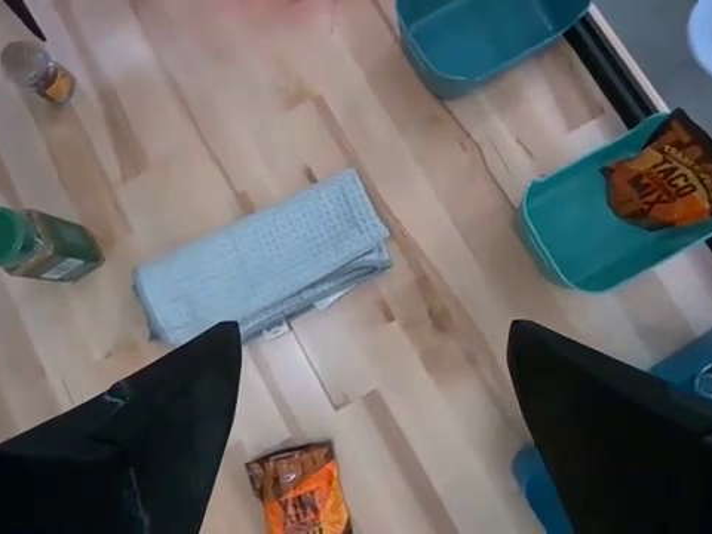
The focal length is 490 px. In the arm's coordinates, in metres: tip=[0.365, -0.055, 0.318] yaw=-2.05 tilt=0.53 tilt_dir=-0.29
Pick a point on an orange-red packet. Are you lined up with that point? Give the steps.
Orange-red packet: at (675, 175)
Where the gripper would land: (392, 343)
Gap right in the picture: about 0.210 m
Gap up in the picture: about 0.123 m
Picture right, in the arm's axes = (cos(yaw), sin(yaw)) = (cos(-2.05), sin(-2.05)) = (-0.461, -0.887)
Picture up, in the arm's axes = (-sin(yaw), cos(yaw)) = (0.887, -0.461)
Move = gap right * picture right + gap up * picture up = 0.210 * (-0.461, -0.887) + 0.123 * (0.887, -0.461) = (0.012, -0.243) m
Target = tip + move = (0.365, -0.055) + (0.012, -0.243) = (0.377, -0.298) m
Length of the move = sqrt(0.012^2 + (-0.243)^2) = 0.243 m
Lined up (within 0.02 m)? 0.243 >= 0.02, so no
